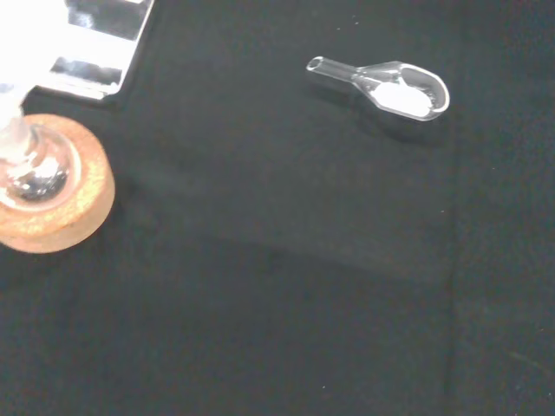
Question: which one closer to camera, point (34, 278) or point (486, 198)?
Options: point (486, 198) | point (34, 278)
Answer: point (34, 278)

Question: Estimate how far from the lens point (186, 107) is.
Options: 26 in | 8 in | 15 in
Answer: 15 in

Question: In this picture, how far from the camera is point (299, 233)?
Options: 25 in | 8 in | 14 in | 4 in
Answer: 14 in

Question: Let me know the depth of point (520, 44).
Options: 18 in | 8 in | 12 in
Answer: 18 in

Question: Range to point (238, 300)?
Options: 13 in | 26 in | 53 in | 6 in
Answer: 13 in

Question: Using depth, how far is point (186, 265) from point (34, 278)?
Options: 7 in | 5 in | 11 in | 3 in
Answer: 3 in

